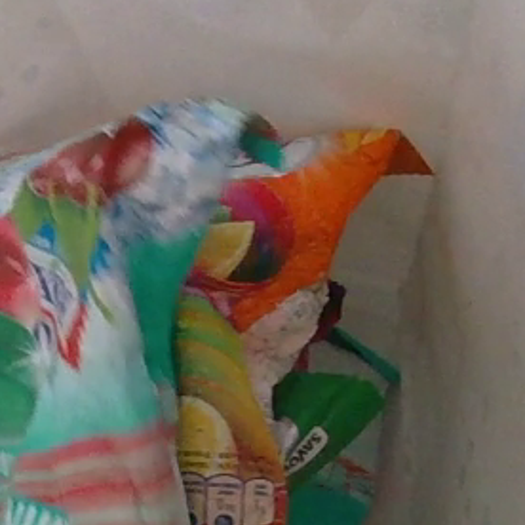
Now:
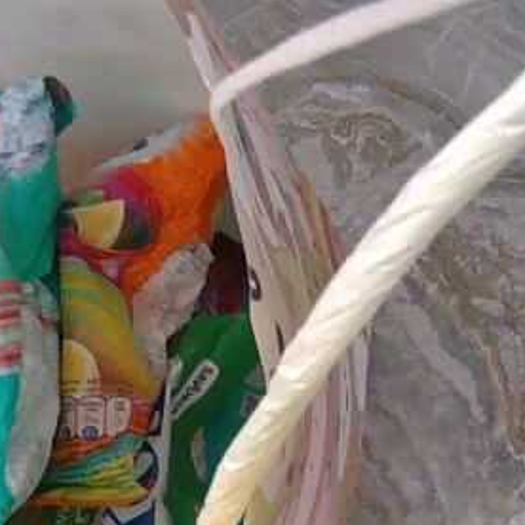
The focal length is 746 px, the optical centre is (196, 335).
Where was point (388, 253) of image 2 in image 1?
moved
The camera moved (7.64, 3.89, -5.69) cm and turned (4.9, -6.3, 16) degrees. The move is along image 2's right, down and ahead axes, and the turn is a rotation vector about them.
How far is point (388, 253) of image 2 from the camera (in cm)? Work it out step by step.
Same point in image 1: it moved, so can't triangulate
Depth by eye ≈ 6.4 cm
